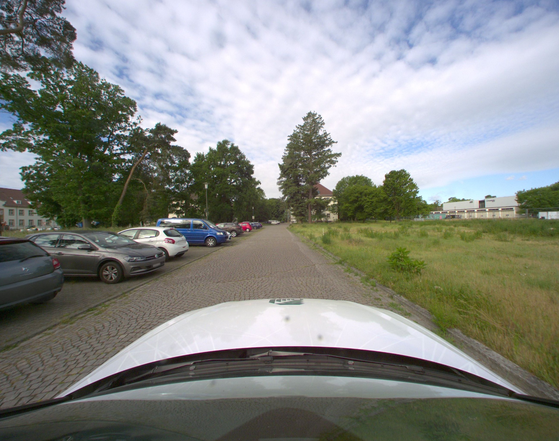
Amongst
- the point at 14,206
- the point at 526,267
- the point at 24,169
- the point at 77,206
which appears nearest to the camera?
the point at 526,267

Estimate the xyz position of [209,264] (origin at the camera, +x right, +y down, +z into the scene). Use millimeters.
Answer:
(-2861, 1721, 8141)

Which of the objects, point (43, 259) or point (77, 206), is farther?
point (77, 206)

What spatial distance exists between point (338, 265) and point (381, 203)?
4331cm

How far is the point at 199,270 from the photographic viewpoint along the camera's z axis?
276 inches

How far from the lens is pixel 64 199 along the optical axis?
106 feet

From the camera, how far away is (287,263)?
24.6ft

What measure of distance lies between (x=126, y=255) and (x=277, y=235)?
59.6 feet

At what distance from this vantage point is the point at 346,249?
9153 mm

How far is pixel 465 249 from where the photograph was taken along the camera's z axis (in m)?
8.95

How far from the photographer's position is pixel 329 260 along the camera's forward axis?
818 cm

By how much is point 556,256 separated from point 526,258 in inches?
64.0

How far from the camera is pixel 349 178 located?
260 feet

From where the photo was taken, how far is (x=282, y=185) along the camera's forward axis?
54497 millimetres

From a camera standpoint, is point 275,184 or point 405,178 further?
point 275,184

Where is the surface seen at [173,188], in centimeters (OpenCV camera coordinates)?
(-2609, -715, 4983)

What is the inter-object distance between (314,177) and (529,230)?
131 feet

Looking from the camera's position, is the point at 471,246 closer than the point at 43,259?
No

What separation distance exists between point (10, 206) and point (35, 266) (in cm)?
11901

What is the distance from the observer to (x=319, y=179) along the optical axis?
57.9 meters

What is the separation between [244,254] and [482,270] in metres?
8.31

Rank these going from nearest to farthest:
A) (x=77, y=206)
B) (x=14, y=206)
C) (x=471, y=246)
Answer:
(x=471, y=246) < (x=77, y=206) < (x=14, y=206)

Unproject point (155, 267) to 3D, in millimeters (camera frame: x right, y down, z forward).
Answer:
(-4022, 1489, 6584)
